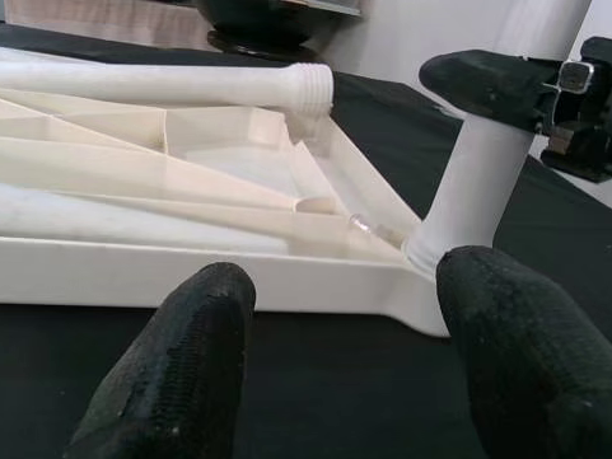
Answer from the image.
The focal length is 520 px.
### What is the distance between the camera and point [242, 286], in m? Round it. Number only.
0.09

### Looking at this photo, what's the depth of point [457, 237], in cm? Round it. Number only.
28

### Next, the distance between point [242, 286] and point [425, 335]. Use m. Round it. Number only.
0.23

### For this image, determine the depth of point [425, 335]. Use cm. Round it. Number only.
30

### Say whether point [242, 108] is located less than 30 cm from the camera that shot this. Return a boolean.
false

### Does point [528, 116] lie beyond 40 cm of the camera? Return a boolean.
false

